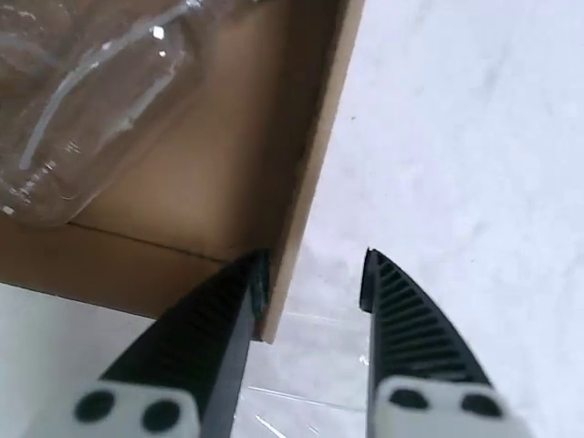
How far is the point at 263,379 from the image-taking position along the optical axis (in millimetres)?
215

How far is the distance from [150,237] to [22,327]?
10.0 centimetres

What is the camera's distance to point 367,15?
6.28 inches

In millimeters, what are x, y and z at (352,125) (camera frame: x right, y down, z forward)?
(21, -39, 172)

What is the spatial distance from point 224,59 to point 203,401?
13.4 cm

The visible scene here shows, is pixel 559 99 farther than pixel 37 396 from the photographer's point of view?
No

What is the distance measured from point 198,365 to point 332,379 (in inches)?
5.51

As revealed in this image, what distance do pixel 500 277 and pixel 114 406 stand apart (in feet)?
0.560

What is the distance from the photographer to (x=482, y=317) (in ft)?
0.642

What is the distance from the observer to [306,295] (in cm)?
19.8

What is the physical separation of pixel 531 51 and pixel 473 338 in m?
0.129

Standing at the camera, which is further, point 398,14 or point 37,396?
point 37,396

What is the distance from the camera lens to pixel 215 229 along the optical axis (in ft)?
0.598

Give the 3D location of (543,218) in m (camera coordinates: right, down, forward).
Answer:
(0.105, 0.000, 0.180)

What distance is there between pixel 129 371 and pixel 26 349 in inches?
7.25

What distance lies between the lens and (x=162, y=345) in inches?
3.57

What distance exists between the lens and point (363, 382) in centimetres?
21.0

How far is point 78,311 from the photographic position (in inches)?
8.31

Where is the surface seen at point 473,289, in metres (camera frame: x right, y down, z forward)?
(0.079, 0.033, 0.192)

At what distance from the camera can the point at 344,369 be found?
20.9 cm
